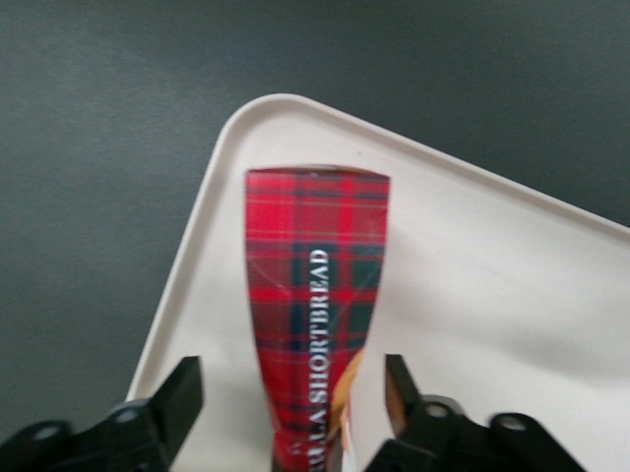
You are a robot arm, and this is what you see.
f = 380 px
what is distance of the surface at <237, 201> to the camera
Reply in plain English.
That's 8.0 inches.
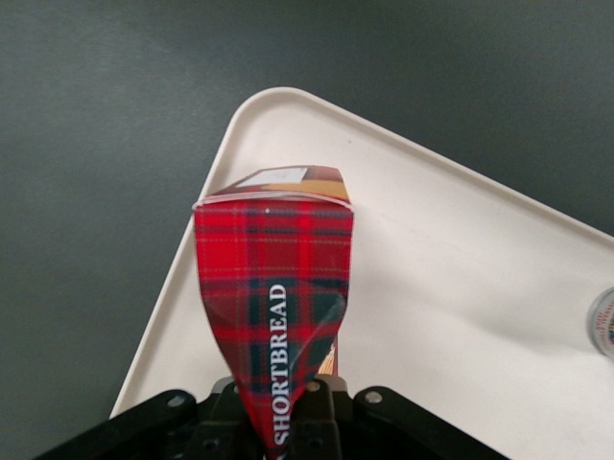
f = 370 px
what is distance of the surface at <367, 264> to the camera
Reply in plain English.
That's 9.5 inches.
